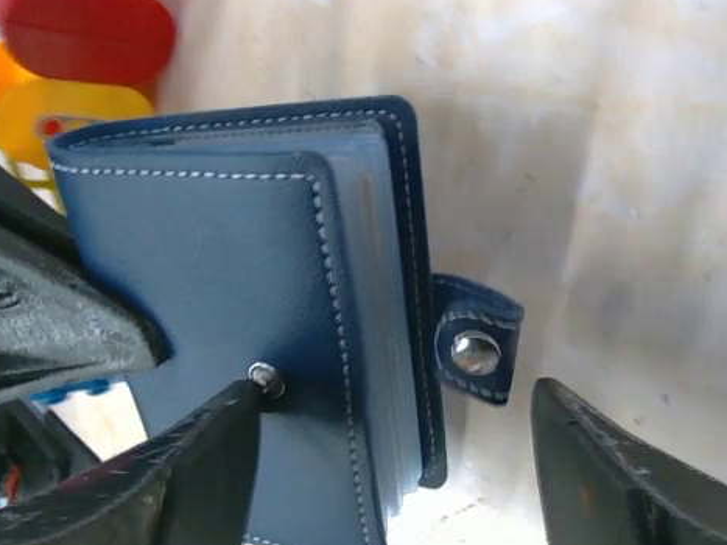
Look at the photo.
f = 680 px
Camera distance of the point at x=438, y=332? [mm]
Close to 149mm.

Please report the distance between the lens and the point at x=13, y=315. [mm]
About 166mm from the camera.

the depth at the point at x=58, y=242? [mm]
About 169mm from the camera.

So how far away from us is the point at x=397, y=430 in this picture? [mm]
Roughly 149mm.

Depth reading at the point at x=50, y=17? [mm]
Roughly 247mm.

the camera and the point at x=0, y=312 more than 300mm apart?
no

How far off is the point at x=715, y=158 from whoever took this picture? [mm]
The camera is 131mm from the point at x=715, y=158.

